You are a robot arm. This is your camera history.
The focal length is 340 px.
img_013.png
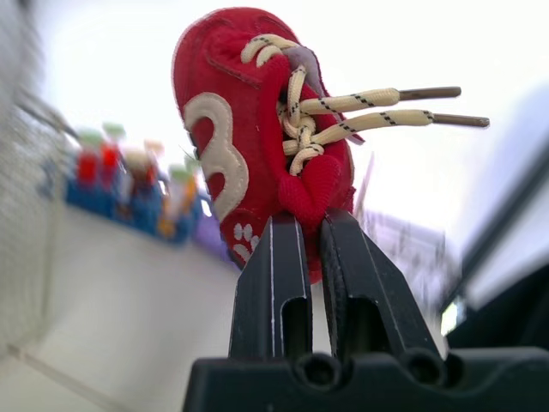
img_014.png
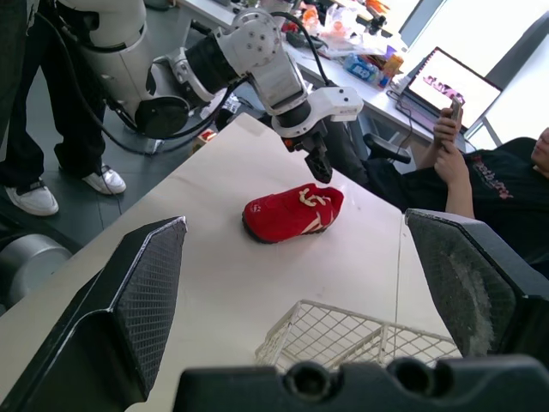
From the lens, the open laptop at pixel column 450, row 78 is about 150.5 cm away.
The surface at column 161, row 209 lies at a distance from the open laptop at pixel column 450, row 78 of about 154.7 cm.
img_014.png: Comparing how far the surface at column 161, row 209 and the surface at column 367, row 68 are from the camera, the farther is the surface at column 367, row 68.
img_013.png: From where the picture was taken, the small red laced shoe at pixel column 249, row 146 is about 10.7 cm away.
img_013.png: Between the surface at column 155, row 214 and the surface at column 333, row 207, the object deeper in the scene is the surface at column 155, row 214.
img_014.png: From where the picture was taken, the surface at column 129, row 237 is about 7.9 cm away.
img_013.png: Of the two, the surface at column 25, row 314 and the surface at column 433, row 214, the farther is the surface at column 433, row 214.
